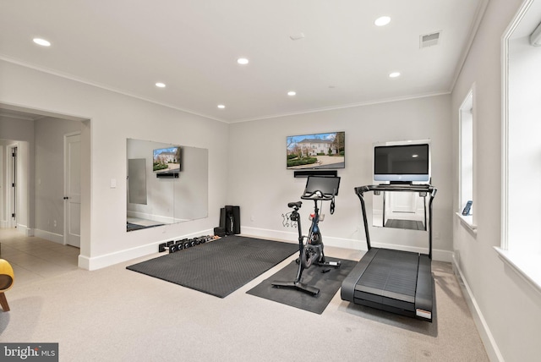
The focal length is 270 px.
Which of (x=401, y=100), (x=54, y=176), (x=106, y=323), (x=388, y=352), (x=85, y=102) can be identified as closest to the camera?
(x=388, y=352)

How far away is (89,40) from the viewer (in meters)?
2.65

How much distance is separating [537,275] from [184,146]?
17.0ft

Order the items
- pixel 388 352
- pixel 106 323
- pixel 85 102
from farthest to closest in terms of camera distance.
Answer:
pixel 85 102, pixel 106 323, pixel 388 352

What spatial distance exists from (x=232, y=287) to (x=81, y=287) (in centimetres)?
180

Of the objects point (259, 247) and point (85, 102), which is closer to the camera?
point (85, 102)

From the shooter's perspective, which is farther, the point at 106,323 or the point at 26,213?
the point at 26,213

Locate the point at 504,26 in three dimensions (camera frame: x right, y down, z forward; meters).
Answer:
(1.50, -0.99, 1.71)

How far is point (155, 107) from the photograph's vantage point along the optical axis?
4715 millimetres

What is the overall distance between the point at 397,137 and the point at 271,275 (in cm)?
312

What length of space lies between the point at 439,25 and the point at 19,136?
24.8 ft

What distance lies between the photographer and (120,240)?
4.19 meters

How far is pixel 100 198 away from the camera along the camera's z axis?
3.93 meters

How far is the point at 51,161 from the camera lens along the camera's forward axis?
18.0 feet

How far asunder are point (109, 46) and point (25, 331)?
9.06ft

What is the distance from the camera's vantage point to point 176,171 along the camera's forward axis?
5.25m

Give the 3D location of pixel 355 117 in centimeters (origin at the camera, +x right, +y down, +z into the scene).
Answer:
(157, -118, 490)

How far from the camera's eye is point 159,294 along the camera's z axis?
9.86 ft

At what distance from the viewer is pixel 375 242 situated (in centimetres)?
472

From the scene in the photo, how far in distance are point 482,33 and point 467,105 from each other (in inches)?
43.0

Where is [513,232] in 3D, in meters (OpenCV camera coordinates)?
(1.51, 0.32, 1.66)

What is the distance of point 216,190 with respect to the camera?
615 cm

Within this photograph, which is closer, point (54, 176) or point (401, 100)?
point (401, 100)
